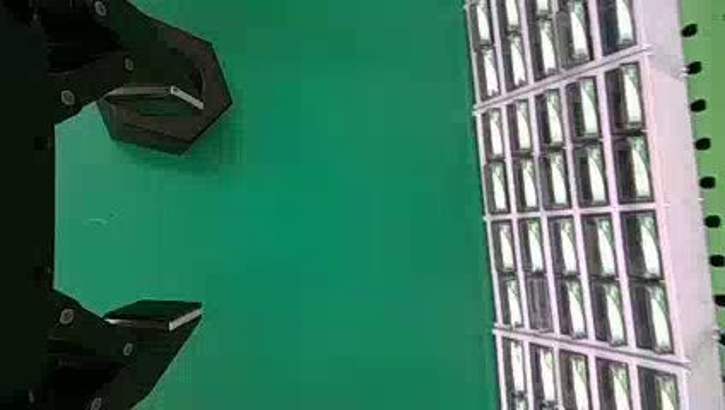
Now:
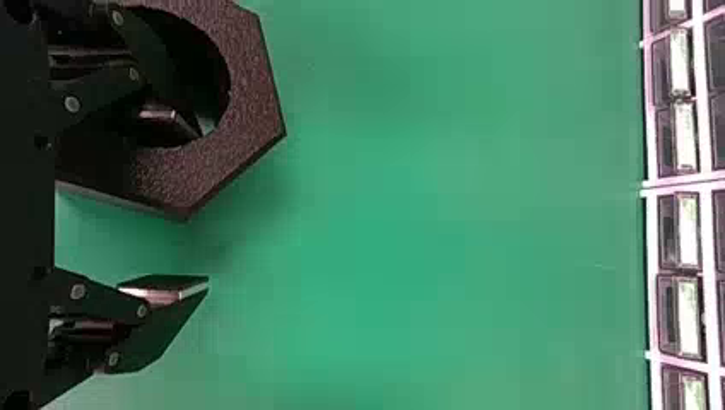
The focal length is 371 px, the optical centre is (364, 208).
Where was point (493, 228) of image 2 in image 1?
[370, 148]
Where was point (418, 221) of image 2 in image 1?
[317, 149]
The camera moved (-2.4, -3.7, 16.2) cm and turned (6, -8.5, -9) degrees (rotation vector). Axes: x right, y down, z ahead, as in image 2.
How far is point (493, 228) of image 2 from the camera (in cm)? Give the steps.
In image 1: (370, 148)
Lens distortion: small
With the camera's turn undone = (370, 148) rotated by (-6, 8.5, 9) degrees = (431, 193)
Shift in x = 431 - 493 = -62 px
Pixels from centre = 431 - 364 = 67 px
Depth = (focal length * move right - pixels from centre * move ahead) / shift = (371 * (-2.4) - 67 * 16.2) / (-62) = (-890.4 - 1085.4) / (-62) = -1975.8 / (-62) = 31.9 cm
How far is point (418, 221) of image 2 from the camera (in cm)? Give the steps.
In image 1: (317, 149)
Lens distortion: small
With the camera's turn undone = (317, 149) rotated by (-6, 8.5, 9) degrees = (379, 186)
Shift in x = 379 - 418 = -39 px
Pixels from centre = 379 - 364 = 15 px
Depth = (focal length * move right - pixels from centre * move ahead) / shift = (371 * (-2.4) - 15 * 16.2) / (-39) = (-890.4 - 243) / (-39) = -1133.4 / (-39) = 29.1 cm
